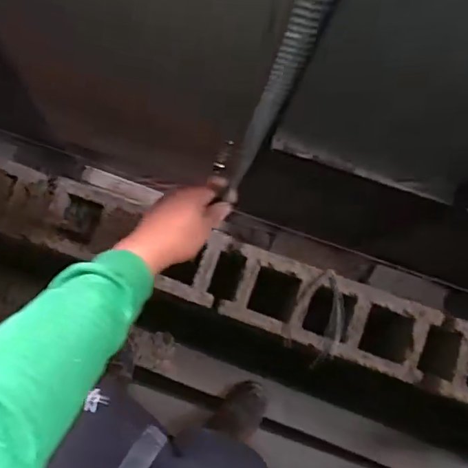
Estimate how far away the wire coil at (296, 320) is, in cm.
94.0
